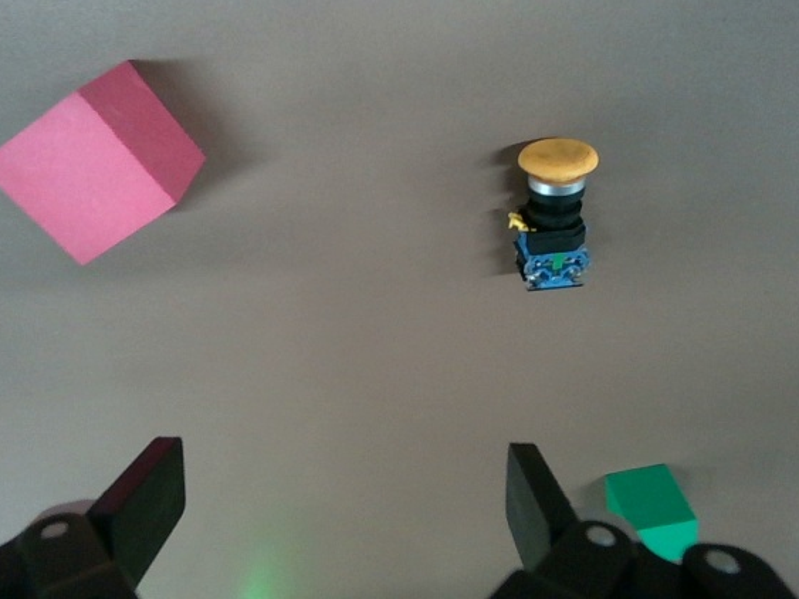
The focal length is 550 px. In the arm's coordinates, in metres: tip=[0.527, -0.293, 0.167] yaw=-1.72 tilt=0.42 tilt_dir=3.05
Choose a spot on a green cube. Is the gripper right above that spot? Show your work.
Green cube: pixel (646, 496)
Where the gripper would land: (352, 226)
Offset right in the picture ≈ 0.217 m
Offset up in the picture ≈ -0.230 m
Picture right, in the arm's axes = (cos(yaw), sin(yaw)) = (cos(-1.72), sin(-1.72)) = (-0.149, -0.989)
Picture up, in the arm's axes = (-sin(yaw), cos(yaw)) = (0.989, -0.149)
Move = offset right × picture right + offset up × picture up = 0.217 × (-0.149, -0.989) + (-0.230) × (0.989, -0.149) = (-0.260, -0.180) m
Target = tip + move = (0.527, -0.293) + (-0.260, -0.180) = (0.267, -0.473) m
Length of the move = √((-0.260)² + (-0.180)²) = 0.316 m
Lined up (within 0.02 m)? 0.316 ≥ 0.02, so no
